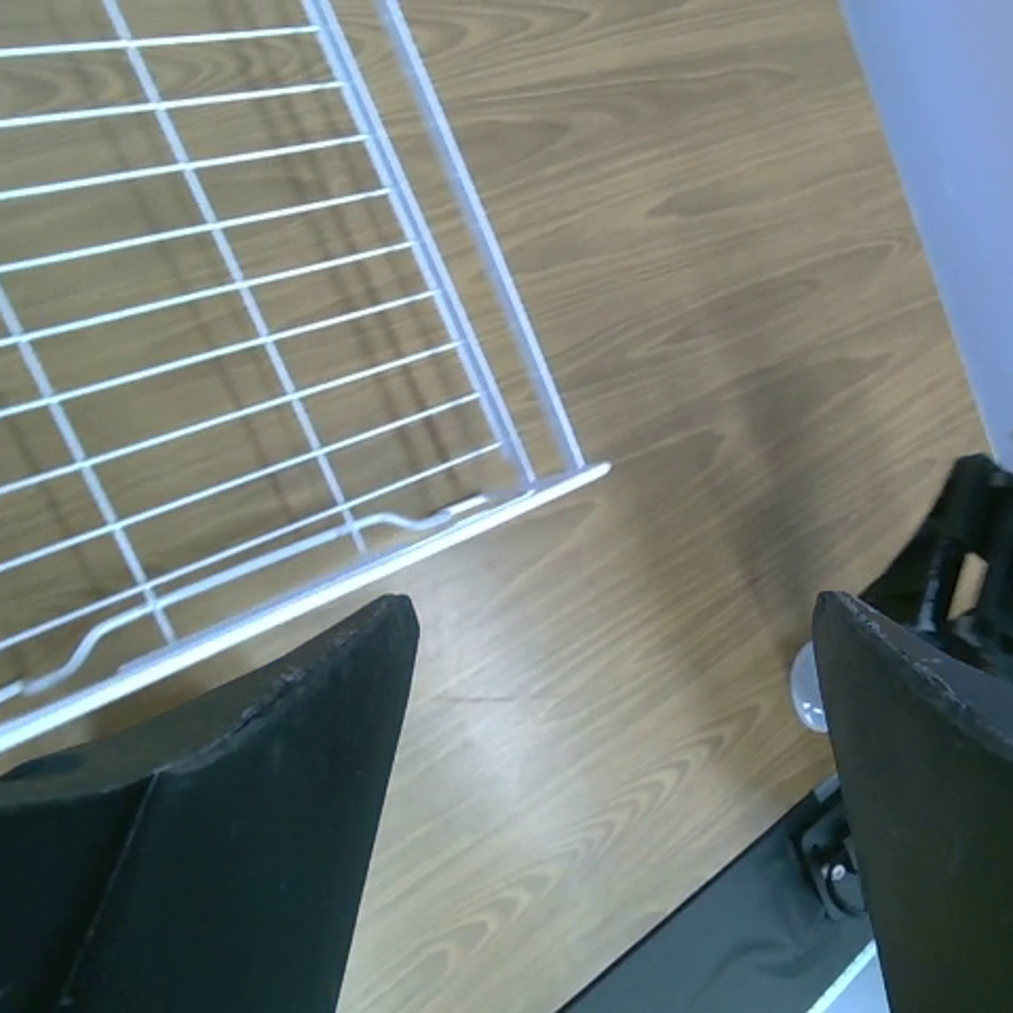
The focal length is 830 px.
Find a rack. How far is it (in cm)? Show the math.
Pixel: (68, 480)
Edges: (15, 45), (276, 629)
Size in pixels = √((276 - 15)² + (629 - 45)²) = 640 px
Physical size ≈ 27.4 cm
Depth = focal length × physical size / size in pixels = 830 × 27.4 / 640 = 35.5 cm
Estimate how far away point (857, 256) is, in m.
0.630
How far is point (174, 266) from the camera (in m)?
0.377
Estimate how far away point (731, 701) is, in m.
0.528
